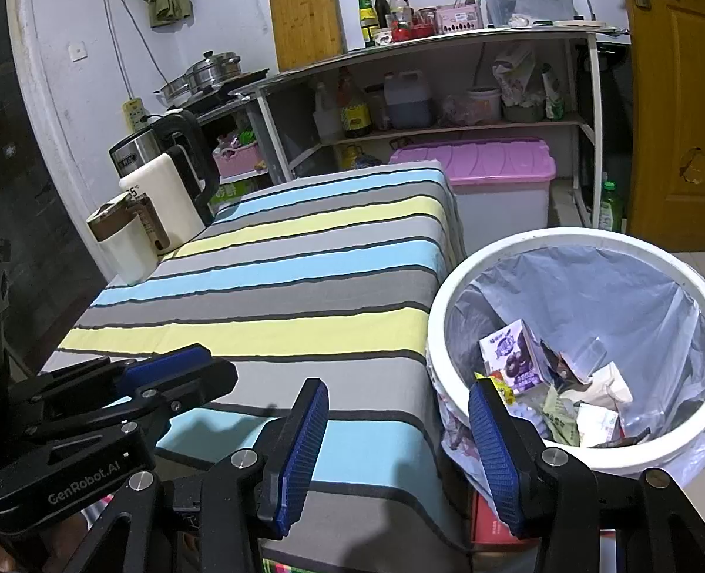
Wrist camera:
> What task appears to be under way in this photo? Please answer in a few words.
Clearing the table of rubbish
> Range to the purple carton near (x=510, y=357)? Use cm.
around 30.1 centimetres
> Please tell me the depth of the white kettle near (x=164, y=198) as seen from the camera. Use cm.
around 54.0 centimetres
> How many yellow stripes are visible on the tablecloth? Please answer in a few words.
Two yellow stripes
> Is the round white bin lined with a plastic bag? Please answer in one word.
Yes
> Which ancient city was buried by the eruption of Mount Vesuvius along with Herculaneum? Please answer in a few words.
The city of Pompeii
